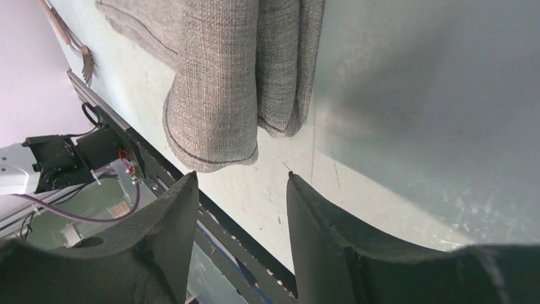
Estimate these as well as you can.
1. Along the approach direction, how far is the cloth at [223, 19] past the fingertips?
roughly 0.7 in
